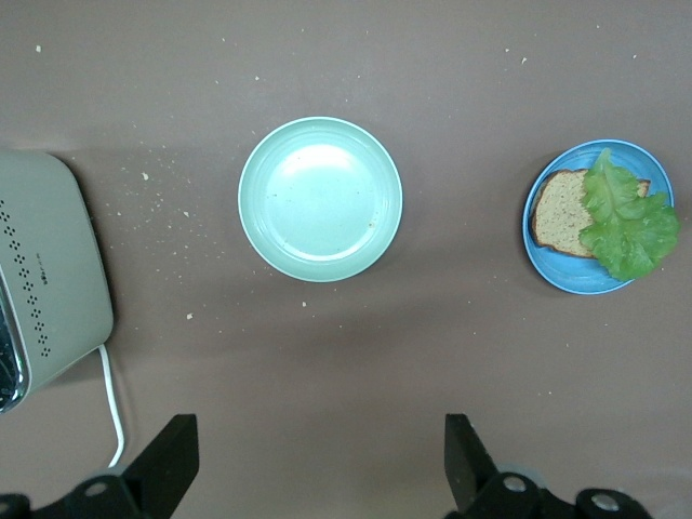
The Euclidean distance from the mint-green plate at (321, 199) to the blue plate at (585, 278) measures 36.6 cm.
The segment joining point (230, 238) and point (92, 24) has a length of 28.6 cm.
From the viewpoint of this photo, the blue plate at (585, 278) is 55.8 cm away.
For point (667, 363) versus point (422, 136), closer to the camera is point (422, 136).
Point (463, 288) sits 56.3 cm from the camera.
